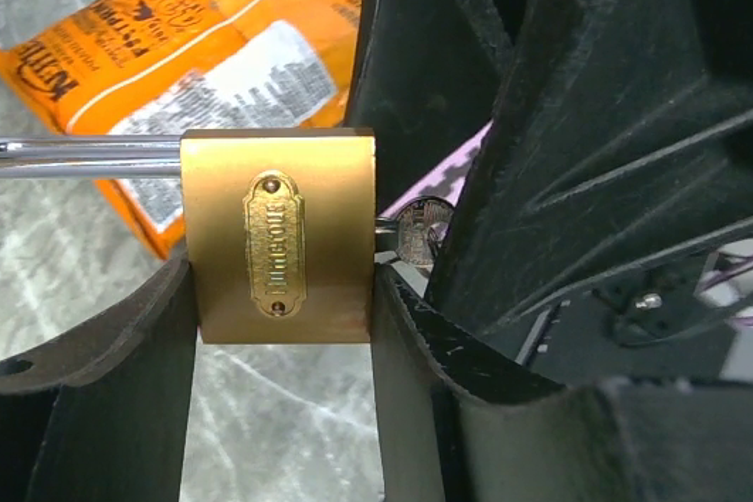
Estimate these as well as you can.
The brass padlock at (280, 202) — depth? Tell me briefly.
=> Somewhere near 12.8 centimeters.
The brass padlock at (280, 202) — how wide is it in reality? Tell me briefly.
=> About 4.4 centimeters across.
